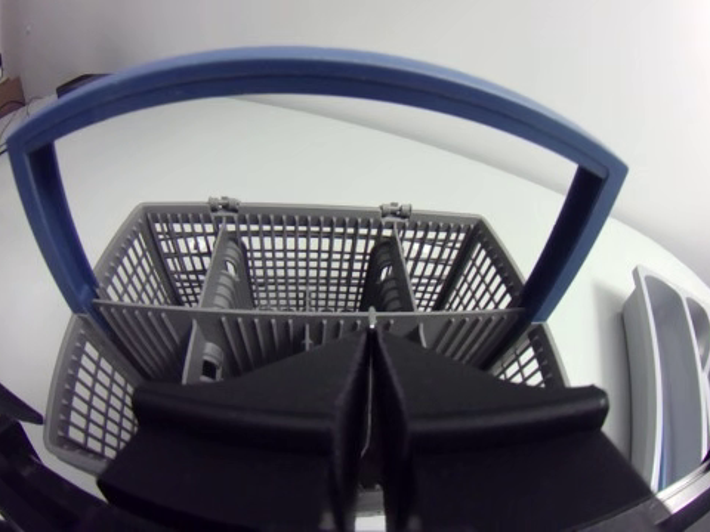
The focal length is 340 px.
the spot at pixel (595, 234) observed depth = 10 cm.
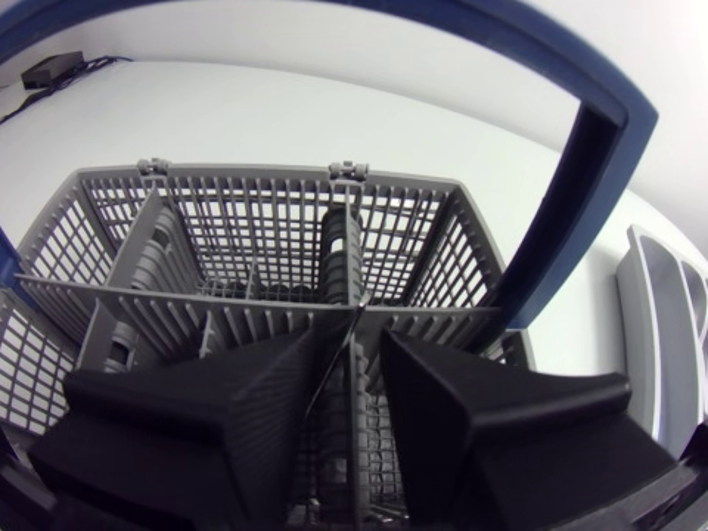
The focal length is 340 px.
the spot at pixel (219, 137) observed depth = 36 cm.
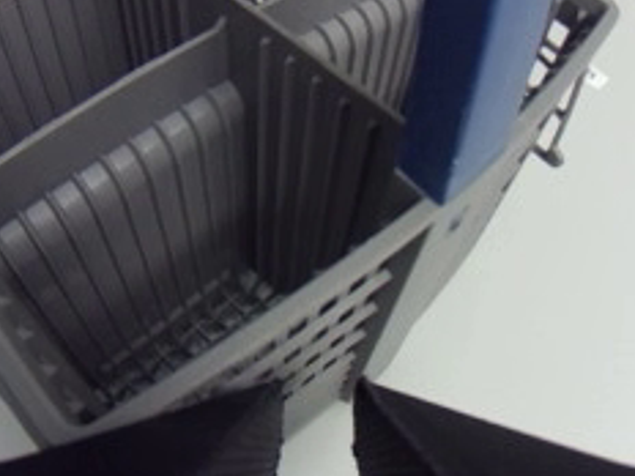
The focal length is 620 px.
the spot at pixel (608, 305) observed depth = 22 cm.
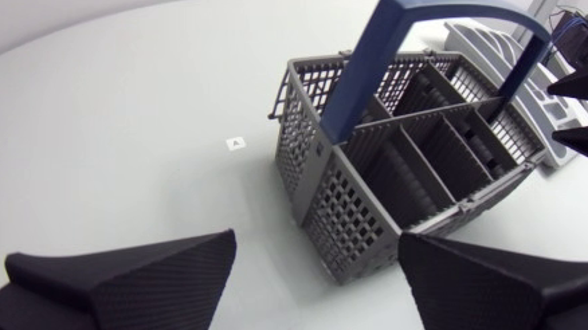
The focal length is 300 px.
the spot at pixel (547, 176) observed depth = 38 cm.
